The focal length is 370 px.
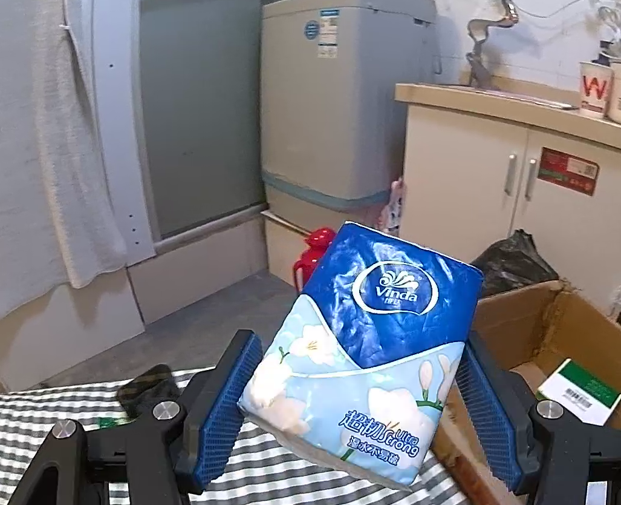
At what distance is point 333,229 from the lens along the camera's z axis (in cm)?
110.8

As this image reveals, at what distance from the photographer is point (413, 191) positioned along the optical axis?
1.038 m

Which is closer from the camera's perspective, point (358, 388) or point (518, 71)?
point (358, 388)

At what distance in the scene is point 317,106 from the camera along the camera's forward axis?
1.047 metres

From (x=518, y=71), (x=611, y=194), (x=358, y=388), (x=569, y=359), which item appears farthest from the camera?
(x=518, y=71)

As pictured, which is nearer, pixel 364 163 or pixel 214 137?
pixel 364 163

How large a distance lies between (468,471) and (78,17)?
118.7 cm

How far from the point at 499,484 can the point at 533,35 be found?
49.79 inches

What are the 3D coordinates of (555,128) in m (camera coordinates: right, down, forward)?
(0.533, -0.275, 0.657)

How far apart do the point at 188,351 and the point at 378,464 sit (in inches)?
47.69

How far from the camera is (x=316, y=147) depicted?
1.110m

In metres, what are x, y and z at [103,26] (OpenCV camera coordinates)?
(-0.624, -0.634, 0.809)

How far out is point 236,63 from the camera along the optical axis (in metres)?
1.174

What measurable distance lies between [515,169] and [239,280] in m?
1.125

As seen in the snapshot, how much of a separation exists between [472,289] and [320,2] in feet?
3.452

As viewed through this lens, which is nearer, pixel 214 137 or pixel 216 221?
pixel 214 137

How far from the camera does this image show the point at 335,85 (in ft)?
3.175

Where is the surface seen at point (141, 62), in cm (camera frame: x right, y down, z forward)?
(-54.0, -57.2, 95.8)

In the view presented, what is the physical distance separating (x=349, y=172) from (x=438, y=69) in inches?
22.63

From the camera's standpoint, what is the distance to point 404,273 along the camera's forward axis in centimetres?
11.2

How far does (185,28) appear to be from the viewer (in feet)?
3.288

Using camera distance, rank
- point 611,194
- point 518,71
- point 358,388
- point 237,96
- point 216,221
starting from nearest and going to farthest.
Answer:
1. point 358,388
2. point 611,194
3. point 518,71
4. point 237,96
5. point 216,221

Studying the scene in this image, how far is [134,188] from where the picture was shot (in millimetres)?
1096
